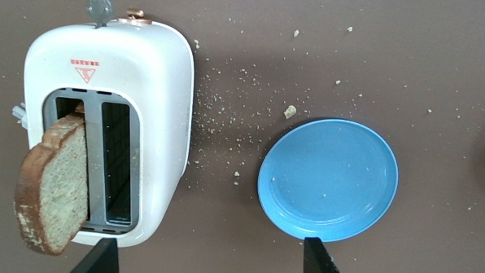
Q1. If the photo were read like a map with north at the top, which of the slice at pixel (x=51, y=198) or the toaster at pixel (x=127, y=66) would be further south?
A1. the slice

Q2. Measuring each object's horizontal distance from the right edge of the image, which is farther, the slice at pixel (x=51, y=198) or the toaster at pixel (x=127, y=66)?
A2. the slice

Q3. If this photo were mirrored left-to-right, would the toaster at pixel (x=127, y=66) appear on the left or right of the slice at pixel (x=51, y=198)?
A3. left

Q4. With scissors working up from the picture's bottom, which of the toaster at pixel (x=127, y=66) or the slice at pixel (x=51, y=198) do they reach first?
A4. the slice

